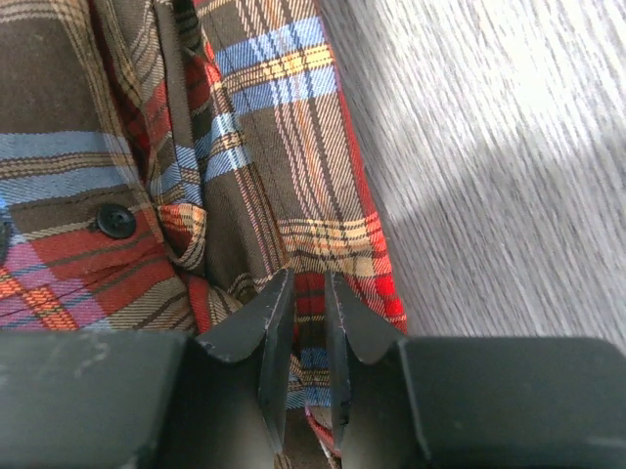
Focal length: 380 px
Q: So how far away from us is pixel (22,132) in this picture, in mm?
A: ~106 millimetres.
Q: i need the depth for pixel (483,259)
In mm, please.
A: ~119 millimetres.
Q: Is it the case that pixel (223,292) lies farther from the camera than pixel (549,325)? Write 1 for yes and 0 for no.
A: 1
